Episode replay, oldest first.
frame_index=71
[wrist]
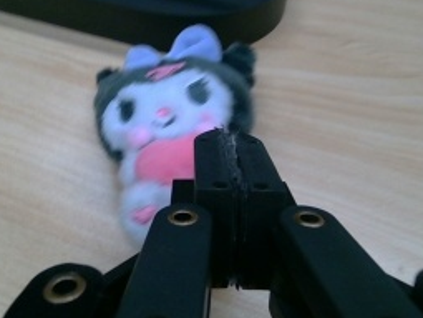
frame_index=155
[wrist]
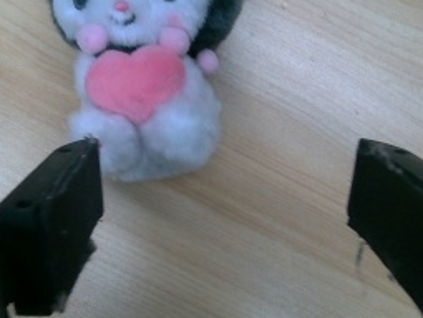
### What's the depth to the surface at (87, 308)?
0.156 m.

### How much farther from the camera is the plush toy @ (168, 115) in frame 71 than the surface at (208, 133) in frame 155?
0.032 m.

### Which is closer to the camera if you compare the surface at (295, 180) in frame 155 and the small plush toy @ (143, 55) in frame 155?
The small plush toy @ (143, 55) in frame 155.

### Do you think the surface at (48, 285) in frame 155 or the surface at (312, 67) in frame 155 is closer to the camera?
The surface at (48, 285) in frame 155.

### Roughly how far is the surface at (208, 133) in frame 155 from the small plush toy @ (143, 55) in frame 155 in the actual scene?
0.032 m.

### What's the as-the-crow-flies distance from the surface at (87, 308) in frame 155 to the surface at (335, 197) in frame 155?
0.122 m.

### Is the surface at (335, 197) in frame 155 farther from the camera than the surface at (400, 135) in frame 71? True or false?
False.

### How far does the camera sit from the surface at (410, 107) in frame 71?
0.222 m.

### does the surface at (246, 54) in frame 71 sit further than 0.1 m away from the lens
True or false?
True.

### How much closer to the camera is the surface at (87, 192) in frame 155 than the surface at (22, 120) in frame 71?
0.113 m.

